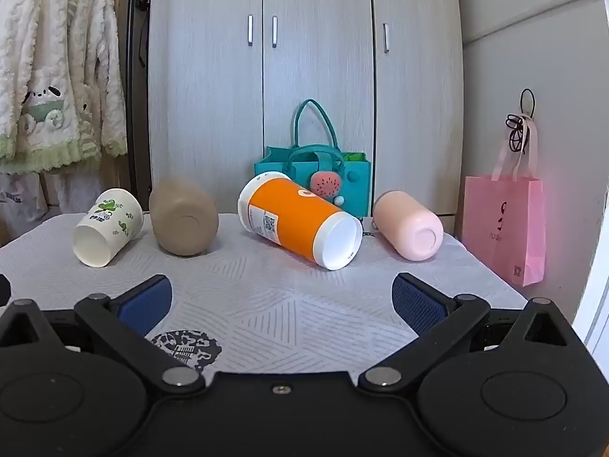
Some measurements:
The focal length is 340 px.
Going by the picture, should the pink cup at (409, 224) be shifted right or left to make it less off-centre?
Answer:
left
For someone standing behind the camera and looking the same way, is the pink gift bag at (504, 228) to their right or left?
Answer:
right
